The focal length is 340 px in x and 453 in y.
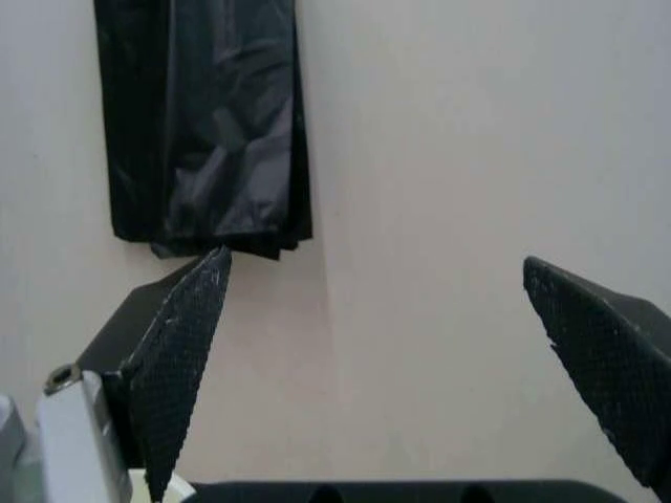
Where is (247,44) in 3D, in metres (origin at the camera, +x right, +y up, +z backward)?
(-0.103, 0.200, -0.436)

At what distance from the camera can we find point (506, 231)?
521mm

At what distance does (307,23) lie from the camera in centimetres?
50.1

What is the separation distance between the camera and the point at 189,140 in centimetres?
48.1

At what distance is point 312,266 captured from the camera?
1.817 ft

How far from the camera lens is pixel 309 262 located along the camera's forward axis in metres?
0.553

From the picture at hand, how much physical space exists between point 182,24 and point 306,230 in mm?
269

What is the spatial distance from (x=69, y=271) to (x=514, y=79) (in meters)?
0.747

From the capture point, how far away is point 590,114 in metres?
0.488

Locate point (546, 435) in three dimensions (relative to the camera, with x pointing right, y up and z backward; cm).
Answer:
(36.6, -22.9, -56.4)

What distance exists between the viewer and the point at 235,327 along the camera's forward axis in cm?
57.8

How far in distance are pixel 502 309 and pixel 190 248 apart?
1.616ft

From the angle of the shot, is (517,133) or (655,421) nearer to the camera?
(655,421)

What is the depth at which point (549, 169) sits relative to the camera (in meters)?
0.503

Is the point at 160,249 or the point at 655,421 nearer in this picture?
the point at 655,421

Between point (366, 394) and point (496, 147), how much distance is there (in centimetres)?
35.9

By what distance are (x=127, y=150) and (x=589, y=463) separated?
0.836 metres

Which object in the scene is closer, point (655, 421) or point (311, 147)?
point (655, 421)

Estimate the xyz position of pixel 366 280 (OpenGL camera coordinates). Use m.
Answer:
(0.060, -0.033, -0.549)

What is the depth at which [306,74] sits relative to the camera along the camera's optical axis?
51.1 centimetres

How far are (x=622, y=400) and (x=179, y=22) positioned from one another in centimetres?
54.3
